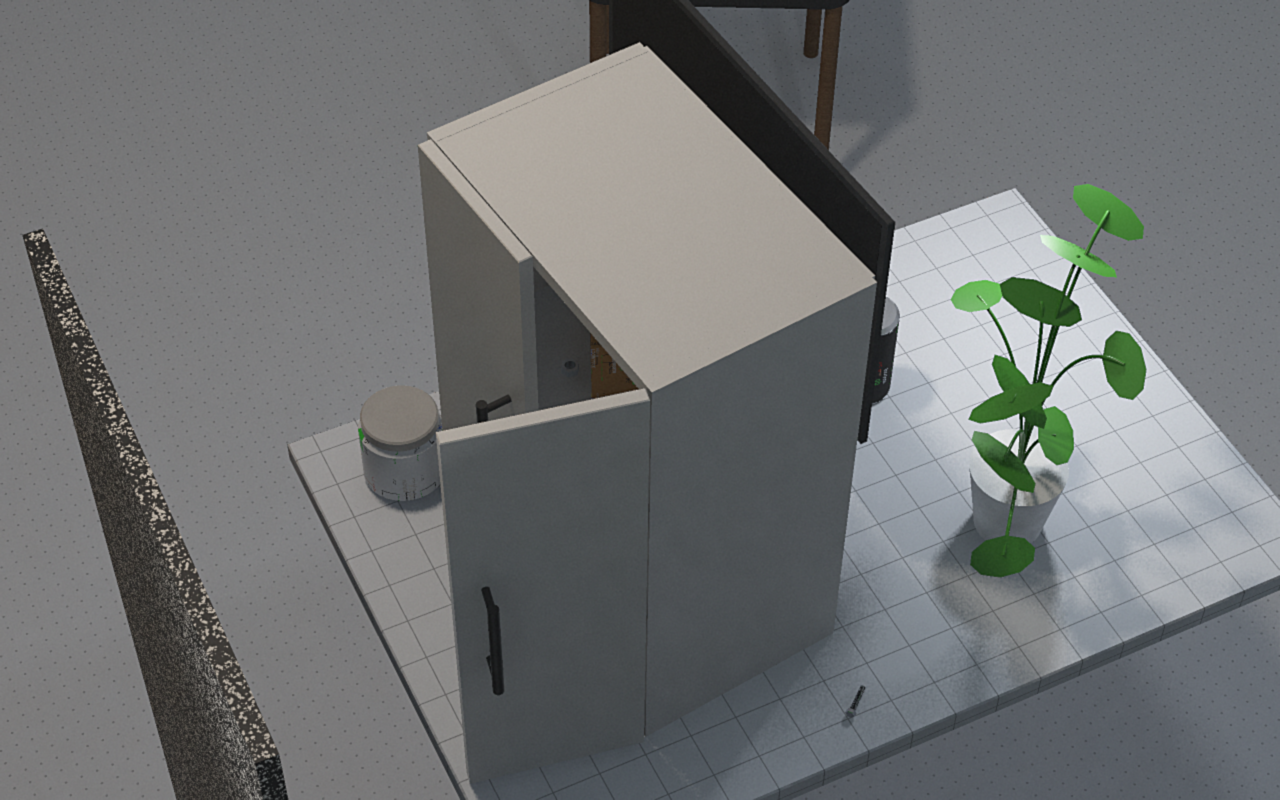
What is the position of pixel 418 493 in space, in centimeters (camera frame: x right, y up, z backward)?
(-23.6, -10.0, -247.6)

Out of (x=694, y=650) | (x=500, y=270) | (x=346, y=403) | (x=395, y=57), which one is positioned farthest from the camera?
(x=395, y=57)

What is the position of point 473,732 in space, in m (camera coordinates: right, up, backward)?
(-0.157, -0.314, -2.190)

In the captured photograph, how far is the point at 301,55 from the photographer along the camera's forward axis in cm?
428.8

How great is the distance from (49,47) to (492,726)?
250.3 centimetres

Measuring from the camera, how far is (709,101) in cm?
234.6

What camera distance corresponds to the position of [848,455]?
2155 mm

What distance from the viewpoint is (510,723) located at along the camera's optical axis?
7.206ft

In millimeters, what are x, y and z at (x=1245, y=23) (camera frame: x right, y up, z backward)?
(1140, 709, -4370)

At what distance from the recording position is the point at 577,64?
168.42 inches

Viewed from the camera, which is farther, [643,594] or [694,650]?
[694,650]

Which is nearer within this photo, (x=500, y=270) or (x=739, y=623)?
(x=500, y=270)

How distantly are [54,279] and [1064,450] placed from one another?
100.5cm

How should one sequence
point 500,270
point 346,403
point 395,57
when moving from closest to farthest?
point 500,270, point 346,403, point 395,57

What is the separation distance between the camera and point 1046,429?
2366mm

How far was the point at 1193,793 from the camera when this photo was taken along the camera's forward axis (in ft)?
10.743

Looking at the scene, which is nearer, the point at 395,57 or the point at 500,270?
the point at 500,270

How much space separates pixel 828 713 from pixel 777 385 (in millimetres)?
455

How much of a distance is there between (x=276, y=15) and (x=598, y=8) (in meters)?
0.888

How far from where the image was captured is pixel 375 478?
8.089 ft

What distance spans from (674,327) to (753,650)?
18.81 inches

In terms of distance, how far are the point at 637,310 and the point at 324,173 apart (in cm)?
221.5

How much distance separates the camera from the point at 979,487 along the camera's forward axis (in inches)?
93.99
